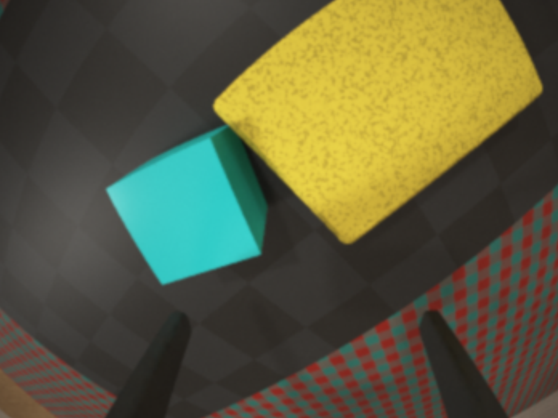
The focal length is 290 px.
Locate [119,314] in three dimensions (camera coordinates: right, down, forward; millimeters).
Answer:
(-103, 63, 159)

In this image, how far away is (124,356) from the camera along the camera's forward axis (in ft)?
0.579

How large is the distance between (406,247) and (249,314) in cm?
9.2

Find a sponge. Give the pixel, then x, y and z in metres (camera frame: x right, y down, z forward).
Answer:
(384,88), at (0.031, -0.038, 0.081)

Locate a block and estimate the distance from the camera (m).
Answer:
(194,207), 0.087 m

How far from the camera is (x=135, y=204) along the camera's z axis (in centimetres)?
8.7

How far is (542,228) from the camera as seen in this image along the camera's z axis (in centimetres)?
12.9

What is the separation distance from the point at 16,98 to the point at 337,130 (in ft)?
0.537

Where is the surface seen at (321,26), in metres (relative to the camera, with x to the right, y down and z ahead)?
(0.011, -0.054, 0.074)

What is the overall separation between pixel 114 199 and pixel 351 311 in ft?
0.430

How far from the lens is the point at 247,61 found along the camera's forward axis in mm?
105

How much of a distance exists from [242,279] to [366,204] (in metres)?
0.078

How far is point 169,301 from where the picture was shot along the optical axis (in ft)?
0.501

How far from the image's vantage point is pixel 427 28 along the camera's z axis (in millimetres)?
72

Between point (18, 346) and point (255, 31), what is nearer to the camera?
point (255, 31)

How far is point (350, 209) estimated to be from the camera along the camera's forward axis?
9.7cm

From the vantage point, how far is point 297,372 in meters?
0.176

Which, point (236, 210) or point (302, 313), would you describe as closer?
point (236, 210)
